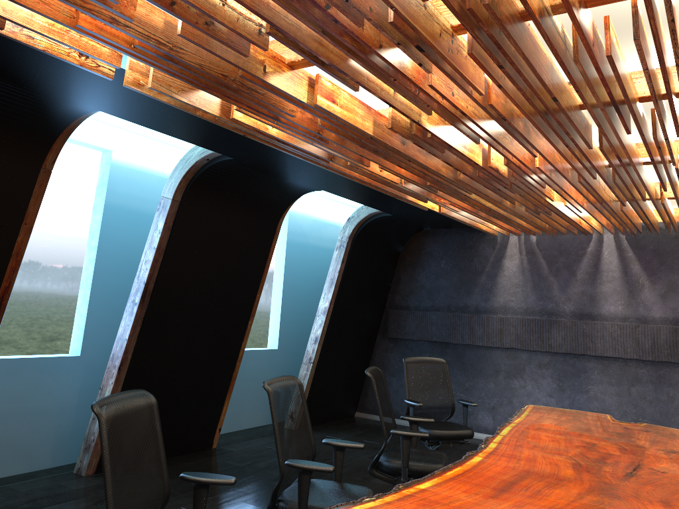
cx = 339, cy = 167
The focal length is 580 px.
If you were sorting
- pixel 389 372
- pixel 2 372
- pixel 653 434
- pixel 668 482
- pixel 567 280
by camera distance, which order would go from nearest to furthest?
1. pixel 668 482
2. pixel 653 434
3. pixel 2 372
4. pixel 567 280
5. pixel 389 372

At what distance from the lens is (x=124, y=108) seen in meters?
4.29

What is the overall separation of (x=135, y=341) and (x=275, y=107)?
3.32 meters

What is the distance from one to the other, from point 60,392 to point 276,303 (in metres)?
3.62

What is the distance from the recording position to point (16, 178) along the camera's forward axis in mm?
4493

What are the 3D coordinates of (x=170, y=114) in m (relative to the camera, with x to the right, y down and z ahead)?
(-1.27, -0.40, 4.36)

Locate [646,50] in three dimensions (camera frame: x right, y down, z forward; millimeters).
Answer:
(1462, -559, 2773)

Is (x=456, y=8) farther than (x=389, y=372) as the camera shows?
No

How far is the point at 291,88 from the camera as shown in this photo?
11.4ft

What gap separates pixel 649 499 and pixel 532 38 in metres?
2.49

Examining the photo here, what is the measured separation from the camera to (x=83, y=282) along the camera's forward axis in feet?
20.8

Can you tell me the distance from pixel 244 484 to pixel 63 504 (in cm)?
161

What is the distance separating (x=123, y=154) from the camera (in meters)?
6.73

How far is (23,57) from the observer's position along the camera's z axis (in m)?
3.48

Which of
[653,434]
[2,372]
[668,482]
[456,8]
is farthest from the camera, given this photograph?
[2,372]

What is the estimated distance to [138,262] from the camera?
267 inches

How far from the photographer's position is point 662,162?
435cm

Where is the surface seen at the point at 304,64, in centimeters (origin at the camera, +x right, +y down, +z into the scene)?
(-21, -61, 346)

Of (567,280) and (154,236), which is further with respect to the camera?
(567,280)

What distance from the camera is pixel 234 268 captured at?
661cm

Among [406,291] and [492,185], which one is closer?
[492,185]

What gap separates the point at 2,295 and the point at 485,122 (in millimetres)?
3934

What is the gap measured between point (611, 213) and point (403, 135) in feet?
11.8
